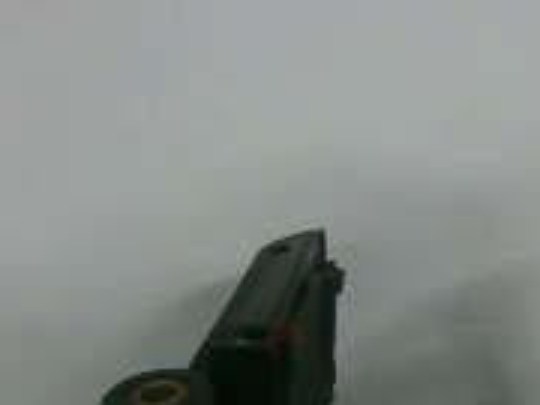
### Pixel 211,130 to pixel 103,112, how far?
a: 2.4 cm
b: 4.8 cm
a: 2.4 cm

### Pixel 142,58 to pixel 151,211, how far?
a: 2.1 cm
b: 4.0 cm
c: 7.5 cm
b: 4.0 cm

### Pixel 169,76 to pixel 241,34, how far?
1.9 cm

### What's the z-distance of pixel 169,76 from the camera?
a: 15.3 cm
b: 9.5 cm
a: 15.3 cm

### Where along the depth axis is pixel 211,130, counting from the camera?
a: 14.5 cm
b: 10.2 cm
a: 14.5 cm

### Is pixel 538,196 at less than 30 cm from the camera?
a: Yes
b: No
a: Yes

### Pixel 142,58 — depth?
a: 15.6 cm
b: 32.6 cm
a: 15.6 cm

